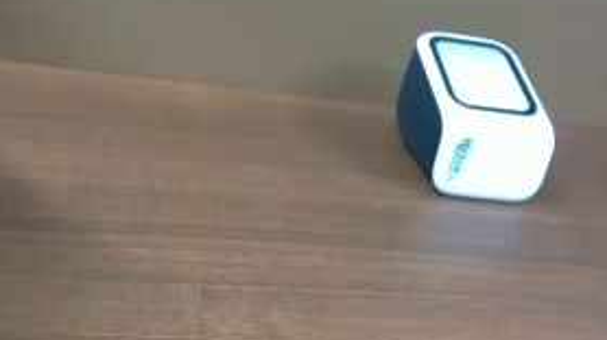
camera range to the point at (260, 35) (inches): 24.7
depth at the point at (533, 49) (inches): 27.6
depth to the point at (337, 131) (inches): 23.9
